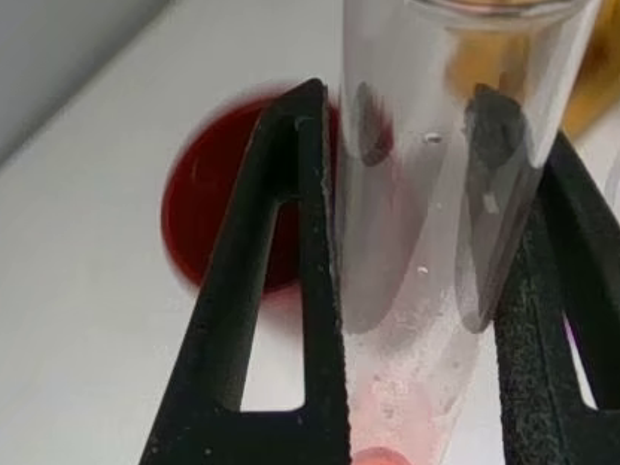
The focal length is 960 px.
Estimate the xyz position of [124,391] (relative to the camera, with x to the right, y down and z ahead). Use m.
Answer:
(-0.083, 0.070, 0.441)

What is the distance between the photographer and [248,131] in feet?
1.181

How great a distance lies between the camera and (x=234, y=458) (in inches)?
3.09

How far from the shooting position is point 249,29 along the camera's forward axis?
483mm

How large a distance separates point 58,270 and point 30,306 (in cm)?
2.2

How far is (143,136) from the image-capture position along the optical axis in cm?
48.7

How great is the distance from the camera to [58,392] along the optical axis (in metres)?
0.456

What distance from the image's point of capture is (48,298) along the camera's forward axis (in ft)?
1.568

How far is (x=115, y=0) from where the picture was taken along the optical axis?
1.632 ft

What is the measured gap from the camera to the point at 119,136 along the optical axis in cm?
49.4

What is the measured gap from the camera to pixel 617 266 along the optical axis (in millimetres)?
95

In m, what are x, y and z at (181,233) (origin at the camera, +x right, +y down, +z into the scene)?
(-0.046, 0.000, 0.351)

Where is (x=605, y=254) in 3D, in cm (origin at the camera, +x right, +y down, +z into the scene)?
(3.0, 0.2, 9.7)
